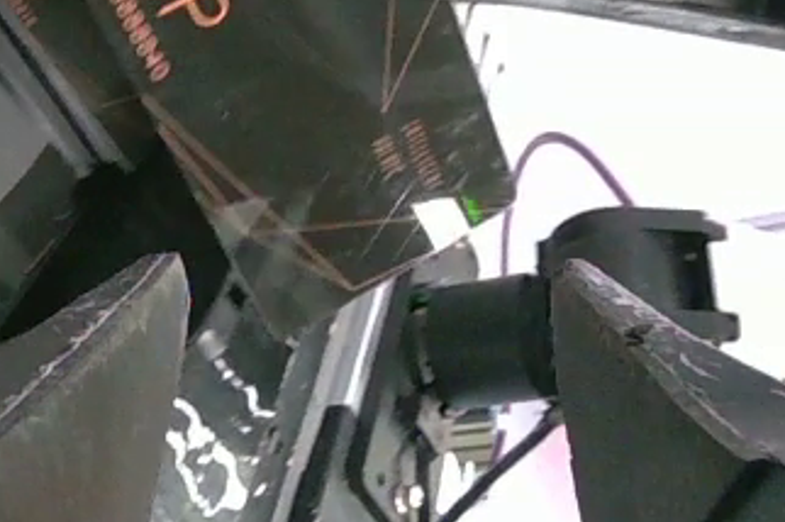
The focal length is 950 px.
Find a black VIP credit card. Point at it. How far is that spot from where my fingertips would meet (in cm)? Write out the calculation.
Where the fingertips would meet: pixel (361, 283), depth ≈ 14.9 cm
Black VIP credit card: pixel (308, 89), depth ≈ 16.0 cm
Ahead = object depth - fingertip depth = 16.0 - 14.9 = 1.1 cm
Right of the fingertips ≈ -0.9 cm
Down from the fingertips ≈ -3.1 cm
Total distance = √(ahead² + right² + down²) = √(1.1² + (-0.9)² + (-3.1)²) = 3.4 cm
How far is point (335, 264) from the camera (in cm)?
17.4
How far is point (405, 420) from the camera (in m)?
0.451
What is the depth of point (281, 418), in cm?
38.6
